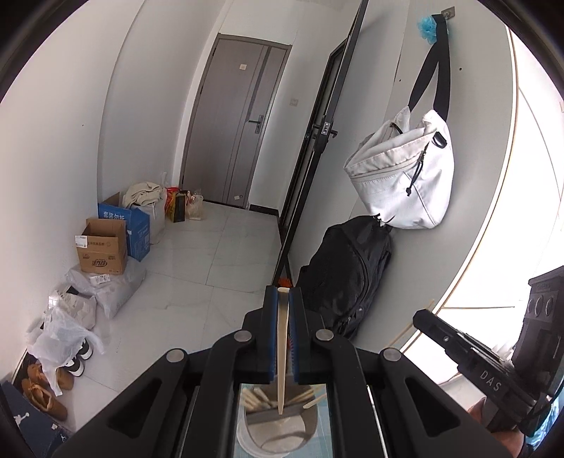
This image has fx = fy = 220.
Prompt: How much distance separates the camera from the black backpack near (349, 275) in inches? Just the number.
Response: 19.5

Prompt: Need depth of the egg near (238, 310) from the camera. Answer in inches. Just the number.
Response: Not in the image

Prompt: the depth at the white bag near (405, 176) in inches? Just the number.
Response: 12.9

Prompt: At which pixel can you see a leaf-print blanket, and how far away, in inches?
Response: Not in frame

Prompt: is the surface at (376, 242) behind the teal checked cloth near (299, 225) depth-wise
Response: Not in view

